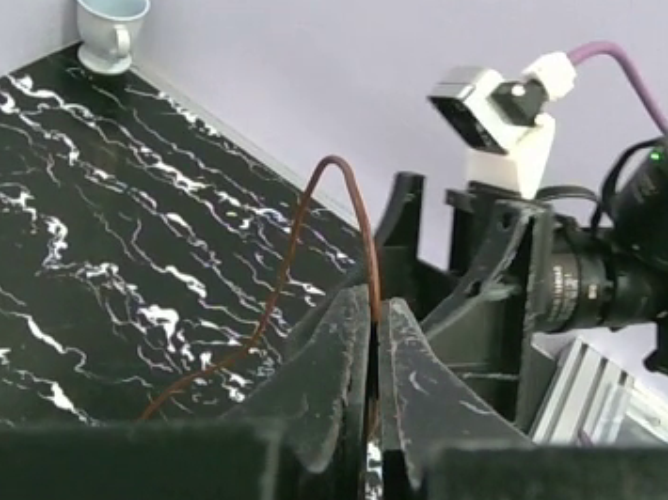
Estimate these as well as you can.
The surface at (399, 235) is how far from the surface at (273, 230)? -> The distance is about 476 millimeters.
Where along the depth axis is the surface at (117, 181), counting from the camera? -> The surface at (117, 181) sits about 846 millimeters away.
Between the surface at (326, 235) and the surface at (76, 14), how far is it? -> Roughly 424 millimeters in a straight line.
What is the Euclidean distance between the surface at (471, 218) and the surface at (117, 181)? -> It's about 563 millimeters.
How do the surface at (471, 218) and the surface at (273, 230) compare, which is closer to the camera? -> I'd say the surface at (471, 218).
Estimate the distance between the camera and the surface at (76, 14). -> That's 932 millimeters.
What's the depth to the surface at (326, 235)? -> It's 894 millimeters away.
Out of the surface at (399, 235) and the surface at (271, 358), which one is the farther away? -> The surface at (271, 358).
